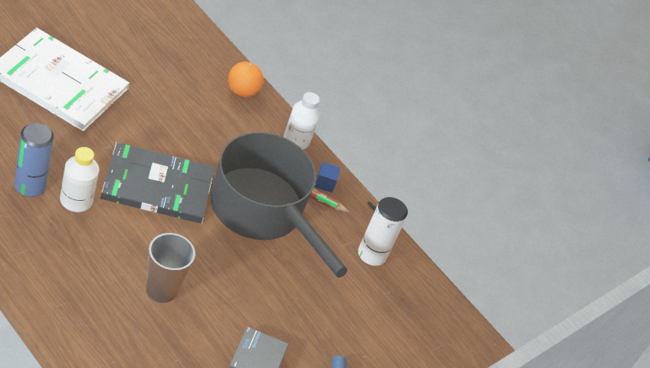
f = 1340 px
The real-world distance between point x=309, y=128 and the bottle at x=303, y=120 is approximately 2 centimetres.
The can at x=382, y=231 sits 228 centimetres from the camera.
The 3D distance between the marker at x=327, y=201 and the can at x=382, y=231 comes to 16 centimetres.
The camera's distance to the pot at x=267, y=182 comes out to 241 centimetres.
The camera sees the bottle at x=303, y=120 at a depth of 244 centimetres.
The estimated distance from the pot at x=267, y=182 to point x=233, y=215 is 14 centimetres.
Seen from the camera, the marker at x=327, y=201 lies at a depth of 241 centimetres.
